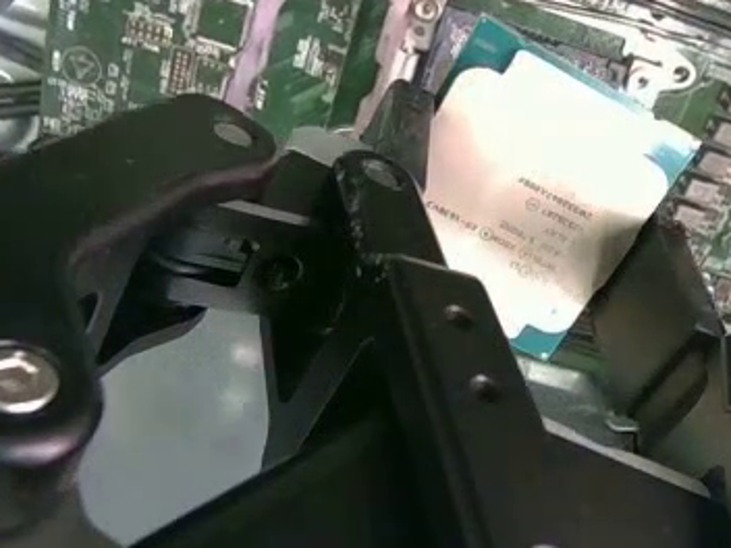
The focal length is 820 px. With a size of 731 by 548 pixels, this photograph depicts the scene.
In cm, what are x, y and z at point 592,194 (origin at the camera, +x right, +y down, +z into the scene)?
(4.0, -1.4, 14.0)

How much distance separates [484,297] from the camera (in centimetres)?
9.2

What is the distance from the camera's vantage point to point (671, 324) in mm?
126

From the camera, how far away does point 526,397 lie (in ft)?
0.26

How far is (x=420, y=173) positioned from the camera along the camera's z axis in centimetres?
12.3

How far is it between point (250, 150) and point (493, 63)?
49 millimetres

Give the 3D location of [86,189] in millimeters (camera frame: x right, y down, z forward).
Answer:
(-28, -9, 86)

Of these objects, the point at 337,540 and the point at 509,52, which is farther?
the point at 509,52

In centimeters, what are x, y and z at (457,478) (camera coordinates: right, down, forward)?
(0.8, 1.7, 6.8)

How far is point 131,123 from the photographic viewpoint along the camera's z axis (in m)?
0.10

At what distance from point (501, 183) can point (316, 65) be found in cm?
13.5

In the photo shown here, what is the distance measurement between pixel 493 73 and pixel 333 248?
4.7 cm

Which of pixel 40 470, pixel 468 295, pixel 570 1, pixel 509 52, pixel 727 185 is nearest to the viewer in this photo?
pixel 40 470

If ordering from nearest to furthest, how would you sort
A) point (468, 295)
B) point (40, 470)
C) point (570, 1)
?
point (40, 470) → point (468, 295) → point (570, 1)

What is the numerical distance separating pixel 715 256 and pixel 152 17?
0.20 m

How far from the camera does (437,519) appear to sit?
0.07 m

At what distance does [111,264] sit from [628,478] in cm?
5.9

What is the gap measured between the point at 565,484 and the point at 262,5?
0.511 ft

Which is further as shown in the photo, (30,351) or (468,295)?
(468,295)

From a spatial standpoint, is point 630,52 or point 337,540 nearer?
point 337,540

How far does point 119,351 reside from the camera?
9.9 cm

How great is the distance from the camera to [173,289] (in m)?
0.10

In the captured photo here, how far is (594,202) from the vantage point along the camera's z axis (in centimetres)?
14.1
